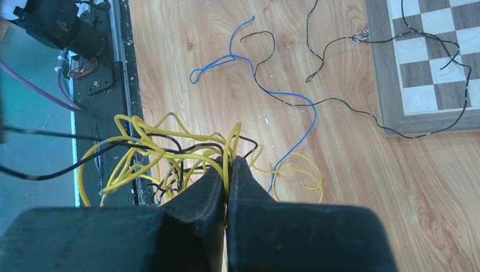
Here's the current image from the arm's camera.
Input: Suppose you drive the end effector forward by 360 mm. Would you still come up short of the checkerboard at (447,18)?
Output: nope
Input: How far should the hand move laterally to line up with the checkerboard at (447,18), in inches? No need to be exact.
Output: right 10 in
